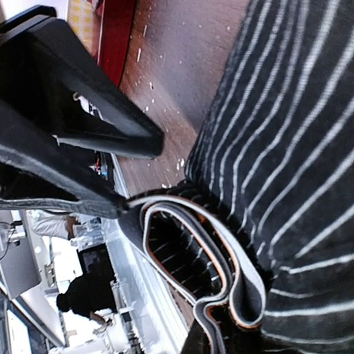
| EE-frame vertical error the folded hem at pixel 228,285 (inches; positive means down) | -1.0 |
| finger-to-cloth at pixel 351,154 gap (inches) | 3.2 |
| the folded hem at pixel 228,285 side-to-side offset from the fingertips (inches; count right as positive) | +0.1 |
